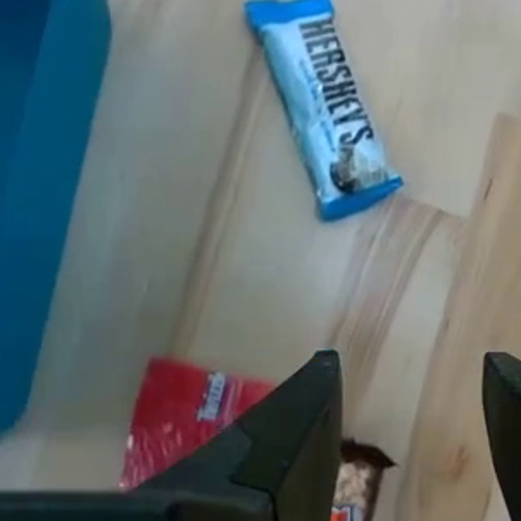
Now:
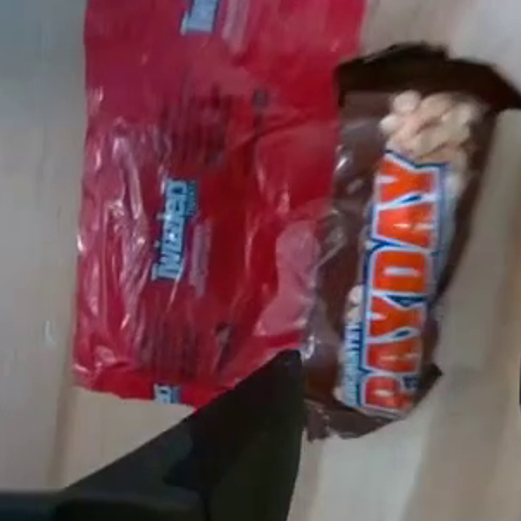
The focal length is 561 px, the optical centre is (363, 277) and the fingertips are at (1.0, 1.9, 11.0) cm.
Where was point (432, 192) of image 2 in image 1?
out of view
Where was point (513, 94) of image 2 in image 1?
[388, 460]
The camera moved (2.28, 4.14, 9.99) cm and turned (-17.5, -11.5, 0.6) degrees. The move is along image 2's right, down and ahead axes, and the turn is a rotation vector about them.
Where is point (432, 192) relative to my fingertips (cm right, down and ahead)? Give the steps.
In image 1: out of view, so can't triangulate
Depth ~ 11.4 cm
Right of the camera = (x - centre x) * depth / focal length = (432 - 363) * 11.4 / 561 = 1.4 cm
Down from the camera = (y - centre y) * depth / focal length = (192 - 277) * 11.4 / 561 = -1.7 cm
From the fingertips = (right, down, depth) - fingertips = (1.4, -1.7, 11.4) - (1.0, 1.9, 11.0) = (0.4, -3.6, 0.4) cm
Between the fingers? no
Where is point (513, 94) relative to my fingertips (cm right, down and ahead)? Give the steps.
In image 1: (388, 460)
Lens distortion: small
Corrected for the turn = (388, 460) rotated by (17.5, 11.5, -0.6) degrees = (501, 284)
Shift in y = 284 - 94 = 190 px
Pixels from centre = 284 - 277 = 7 px
Depth = (focal length * move down - pixels from centre * move ahead) / shift = (561 * 4.14 - 7 * 9.99) / 190 = (2322.54 - 69.93) / 190 = 2252.61 / 190 = 11.9 cm
Right of the camera = (x - centre x) * depth / focal length = (513 - 363) * 11.9 / 561 = 3.2 cm
Down from the camera = (y - centre y) * depth / focal length = (94 - 277) * 11.9 / 561 = -3.9 cm
From the fingertips = (right, down, depth) - fingertips = (3.2, -3.9, 11.9) - (1.0, 1.9, 11.0) = (2.2, -5.8, 0.9) cm
Between the fingers? no
